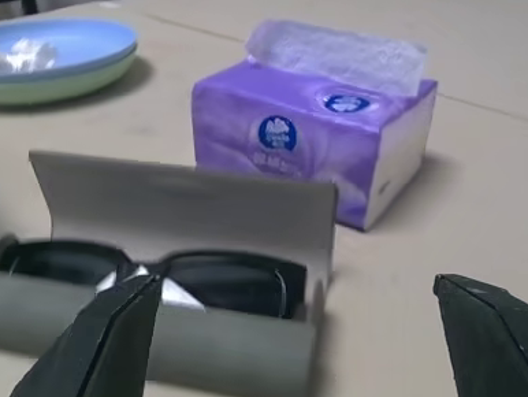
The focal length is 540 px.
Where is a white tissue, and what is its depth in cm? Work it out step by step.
Pixel: (382, 65)
Edge pixels: (331, 79), (339, 32)
Size in pixels = sqrt((339 - 331)**2 + (79 - 32)**2) = 48 px
Actual size ~ 2.6 cm
Depth = focal length * actual size / size in pixels = 540 * 2.6 / 48 = 29.2 cm
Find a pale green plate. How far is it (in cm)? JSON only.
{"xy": [36, 92], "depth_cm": 44.0}
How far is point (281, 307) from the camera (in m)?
0.215
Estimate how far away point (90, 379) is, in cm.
8.7
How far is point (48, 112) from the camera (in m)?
0.448
